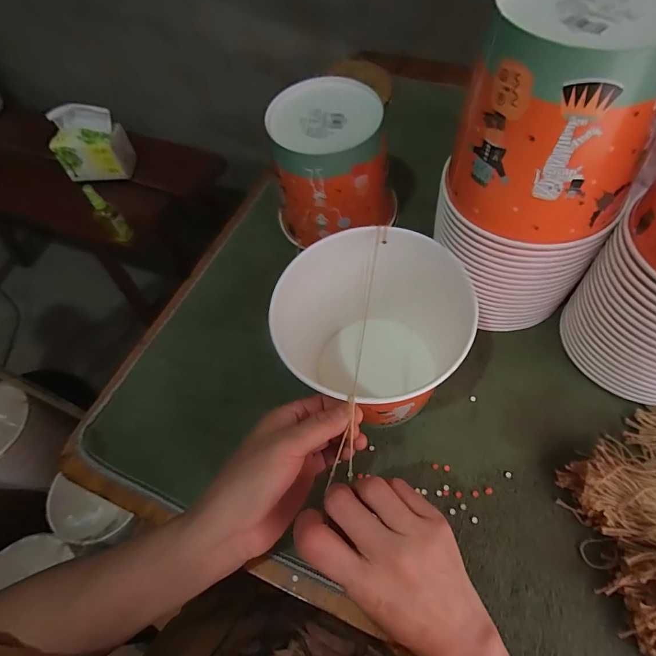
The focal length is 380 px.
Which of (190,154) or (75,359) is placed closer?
(190,154)

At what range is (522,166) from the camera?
0.273 metres

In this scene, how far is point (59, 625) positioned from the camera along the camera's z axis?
0.234 m

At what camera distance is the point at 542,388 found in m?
0.379

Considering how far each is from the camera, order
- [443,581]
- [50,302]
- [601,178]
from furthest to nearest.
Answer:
[50,302], [601,178], [443,581]

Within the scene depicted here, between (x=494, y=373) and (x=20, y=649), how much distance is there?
1.410 feet

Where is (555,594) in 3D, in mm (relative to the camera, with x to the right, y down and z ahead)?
(195, 229, 284)

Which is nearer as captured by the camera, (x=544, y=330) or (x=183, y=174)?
(x=544, y=330)

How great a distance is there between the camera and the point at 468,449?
359 millimetres

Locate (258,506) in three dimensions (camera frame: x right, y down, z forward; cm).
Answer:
(-4.1, 11.0, 22.5)

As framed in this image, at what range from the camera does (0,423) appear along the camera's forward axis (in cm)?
70.0

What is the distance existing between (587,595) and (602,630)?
2.5 centimetres

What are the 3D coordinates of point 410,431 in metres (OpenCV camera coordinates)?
(0.088, 0.110, 0.380)

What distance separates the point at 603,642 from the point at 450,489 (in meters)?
0.163

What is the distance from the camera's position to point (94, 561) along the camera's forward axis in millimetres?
257

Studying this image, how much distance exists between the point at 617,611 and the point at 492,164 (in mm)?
375

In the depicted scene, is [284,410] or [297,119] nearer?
[284,410]

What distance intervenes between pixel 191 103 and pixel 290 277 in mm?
1160

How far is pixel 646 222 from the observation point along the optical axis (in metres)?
0.277

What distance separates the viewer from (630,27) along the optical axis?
233mm

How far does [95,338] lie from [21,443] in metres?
0.792

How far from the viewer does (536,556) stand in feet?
0.987

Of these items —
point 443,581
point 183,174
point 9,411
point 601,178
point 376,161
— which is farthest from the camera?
point 183,174
